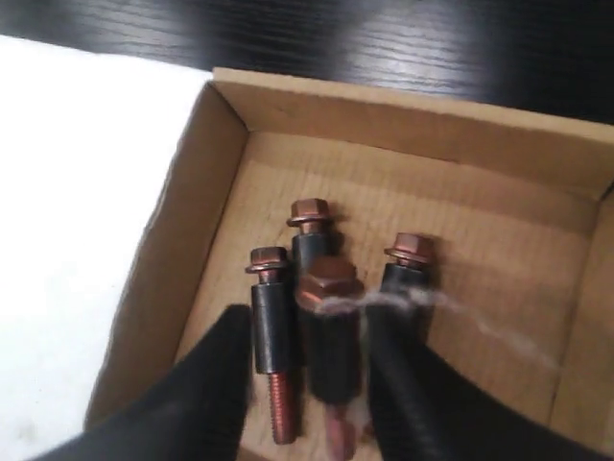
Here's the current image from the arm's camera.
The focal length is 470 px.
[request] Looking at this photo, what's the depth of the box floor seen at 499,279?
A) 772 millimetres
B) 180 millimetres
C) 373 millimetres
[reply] B
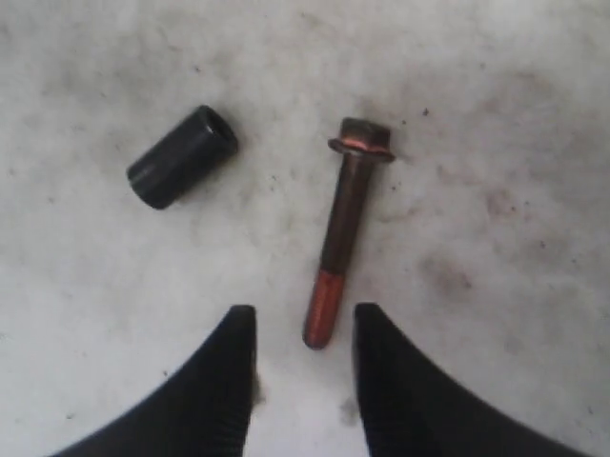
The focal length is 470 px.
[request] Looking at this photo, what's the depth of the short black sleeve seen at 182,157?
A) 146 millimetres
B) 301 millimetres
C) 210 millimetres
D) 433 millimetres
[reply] A
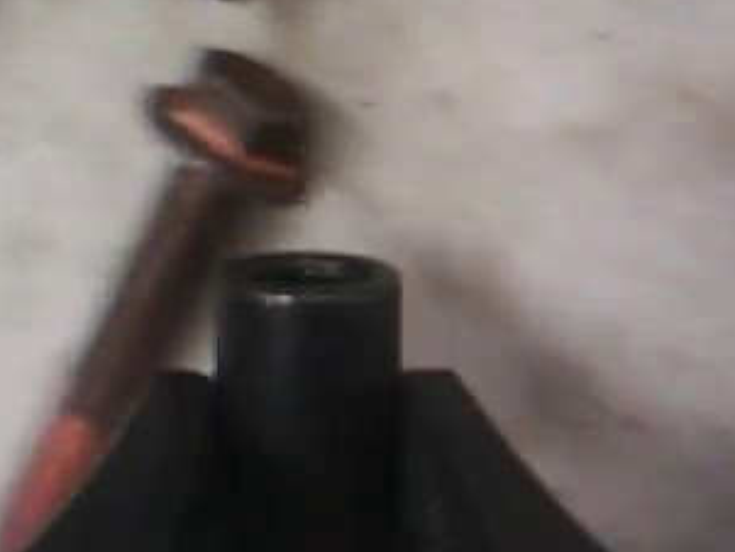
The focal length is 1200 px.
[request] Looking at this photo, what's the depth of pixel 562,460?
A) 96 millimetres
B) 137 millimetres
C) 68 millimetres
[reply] B
